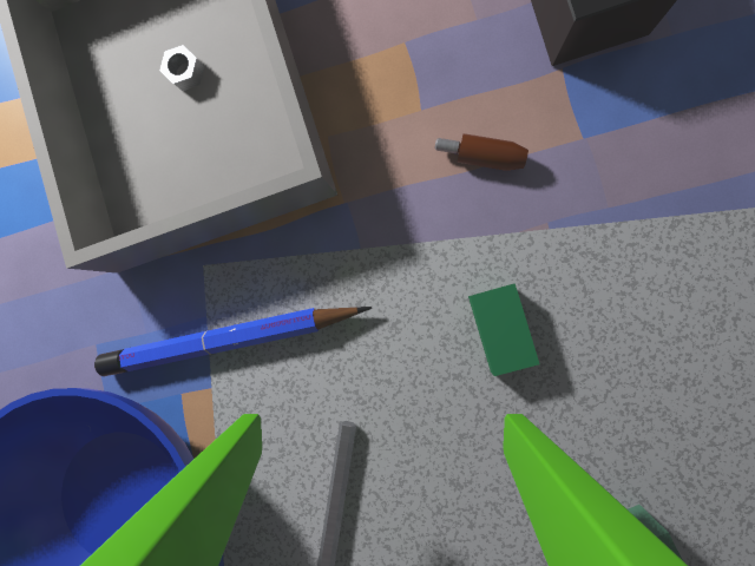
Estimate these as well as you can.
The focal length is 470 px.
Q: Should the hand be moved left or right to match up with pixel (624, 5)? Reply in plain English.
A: Right!
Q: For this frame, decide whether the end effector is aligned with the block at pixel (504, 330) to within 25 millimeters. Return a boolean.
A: False
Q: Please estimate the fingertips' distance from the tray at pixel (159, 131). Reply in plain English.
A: Estimated at 177 millimeters.
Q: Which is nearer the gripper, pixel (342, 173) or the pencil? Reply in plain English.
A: The pencil, it's closer.
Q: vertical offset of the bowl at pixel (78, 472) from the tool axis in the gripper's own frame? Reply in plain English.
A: I'd say 47 millimeters down.
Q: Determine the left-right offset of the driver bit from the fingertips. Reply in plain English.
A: Probably 20 millimeters left.
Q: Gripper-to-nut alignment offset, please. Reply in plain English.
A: Move 99 millimeters left and 146 millimeters up.
